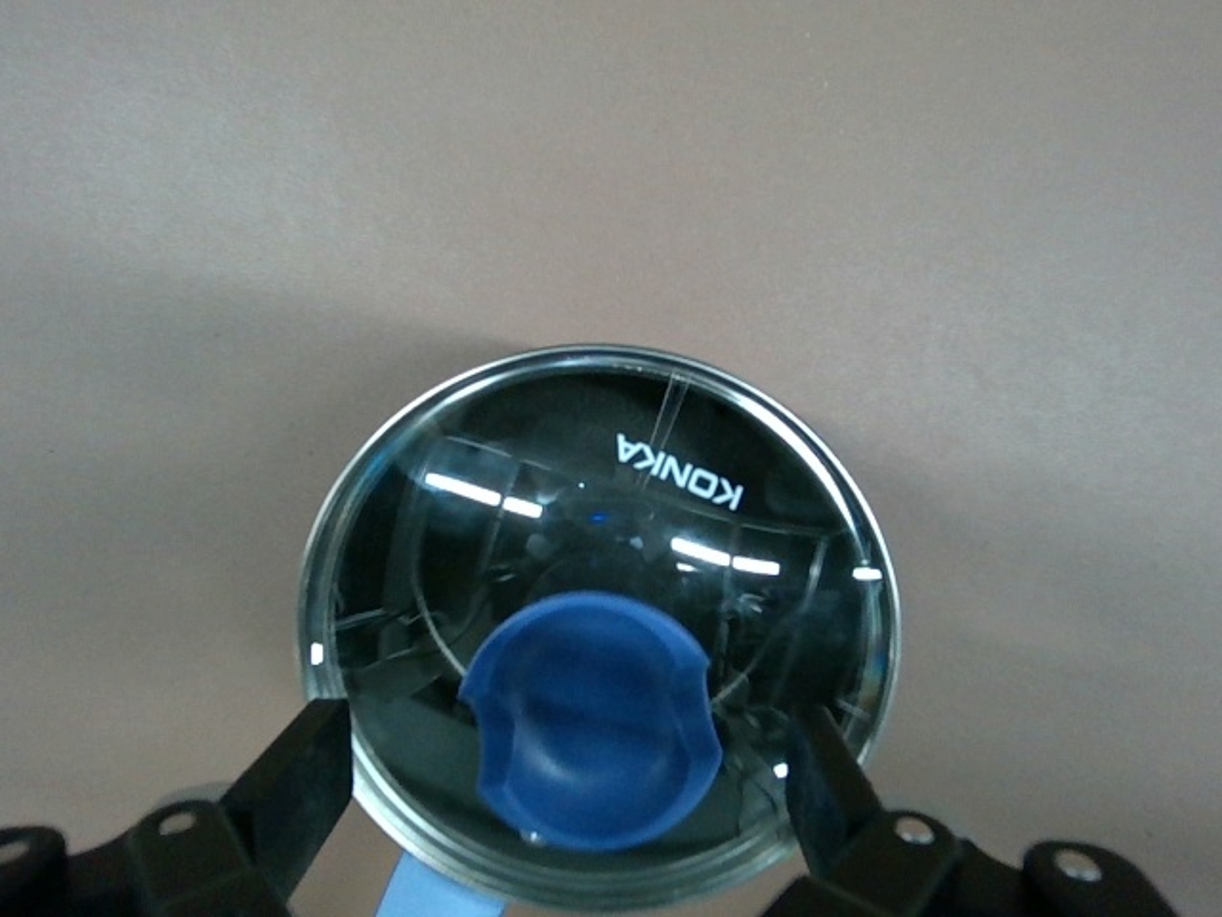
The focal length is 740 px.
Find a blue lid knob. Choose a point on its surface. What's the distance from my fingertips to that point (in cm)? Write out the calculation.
Where the fingertips would meet: at (570, 746), depth ≈ 16.4 cm
Blue lid knob: at (594, 721), depth ≈ 16.5 cm
Ahead = object depth − fingertip depth = 16.5 − 16.4 = 0.1 cm
Right of the fingertips ≈ 0.5 cm
Down from the fingertips ≈ -0.5 cm
Straight-line distance = √(ahead² + right² + down²) = √(0.1² + 0.5² + (-0.5)²) = 0.7 cm
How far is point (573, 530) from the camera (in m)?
0.20
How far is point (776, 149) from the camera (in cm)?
27.0
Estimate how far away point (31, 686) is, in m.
0.31
